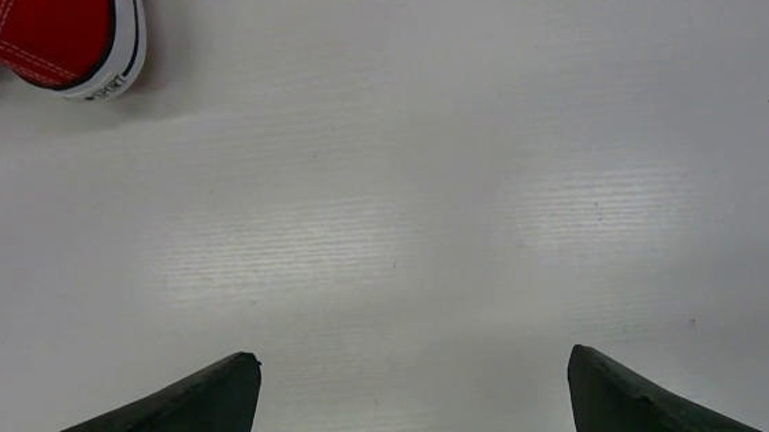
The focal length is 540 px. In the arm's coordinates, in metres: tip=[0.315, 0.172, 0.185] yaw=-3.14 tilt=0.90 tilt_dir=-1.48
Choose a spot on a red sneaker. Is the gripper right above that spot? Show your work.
Red sneaker: at (67, 22)
Going straight down, the gripper lands at: (454, 334)
Error right in the picture ≈ -0.166 m
Error up in the picture ≈ 0.146 m
Picture right, in the arm's axes = (cos(yaw), sin(yaw)) = (cos(-3.14), sin(-3.14)) = (-1.000, -0.002)
Picture up, in the arm's axes = (-sin(yaw), cos(yaw)) = (0.002, -1.000)
Move = error right × picture right + error up × picture up = -0.166 × (-1.000, -0.002) + 0.146 × (0.002, -1.000) = (0.166, -0.146) m
New position = tip + move = (0.315, 0.172) + (0.166, -0.146) = (0.481, 0.026) m
Length of the move = √(0.166² + (-0.146)²) = 0.221 m
Lined up (within 0.02 m)? 0.221 ≥ 0.02, so no
